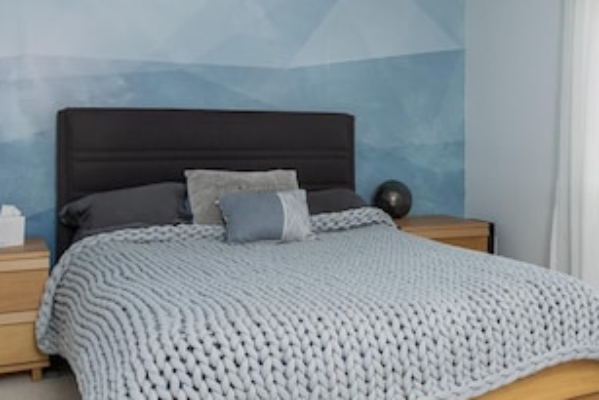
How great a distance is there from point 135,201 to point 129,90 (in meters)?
0.76

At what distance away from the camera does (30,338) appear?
12.7 feet

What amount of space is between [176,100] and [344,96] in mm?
1086

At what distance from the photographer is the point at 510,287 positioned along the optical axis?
108 inches

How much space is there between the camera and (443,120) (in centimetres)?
540

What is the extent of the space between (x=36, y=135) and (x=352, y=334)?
8.59ft

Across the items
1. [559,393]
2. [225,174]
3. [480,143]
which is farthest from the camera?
[480,143]

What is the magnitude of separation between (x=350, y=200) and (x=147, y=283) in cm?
183

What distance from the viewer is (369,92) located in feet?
17.0

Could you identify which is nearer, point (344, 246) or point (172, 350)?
point (172, 350)

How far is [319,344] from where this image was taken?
2386 millimetres

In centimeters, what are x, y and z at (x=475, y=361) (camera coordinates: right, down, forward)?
(58, 54, 257)

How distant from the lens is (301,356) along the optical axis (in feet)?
7.73

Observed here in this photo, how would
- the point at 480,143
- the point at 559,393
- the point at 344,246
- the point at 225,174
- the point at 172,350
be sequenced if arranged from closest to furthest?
1. the point at 172,350
2. the point at 559,393
3. the point at 344,246
4. the point at 225,174
5. the point at 480,143

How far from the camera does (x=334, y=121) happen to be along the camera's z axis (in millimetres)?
4901

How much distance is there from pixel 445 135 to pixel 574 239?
146cm

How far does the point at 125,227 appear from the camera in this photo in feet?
13.3

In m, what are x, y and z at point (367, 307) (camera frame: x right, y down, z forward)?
(0.22, 0.35, 2.54)

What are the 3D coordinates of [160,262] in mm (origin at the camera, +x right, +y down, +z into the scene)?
(-559, 254, 3347)

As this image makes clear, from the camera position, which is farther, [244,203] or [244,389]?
[244,203]

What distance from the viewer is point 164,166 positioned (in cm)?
451

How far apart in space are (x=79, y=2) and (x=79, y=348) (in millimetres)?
2315

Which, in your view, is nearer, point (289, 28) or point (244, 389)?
point (244, 389)
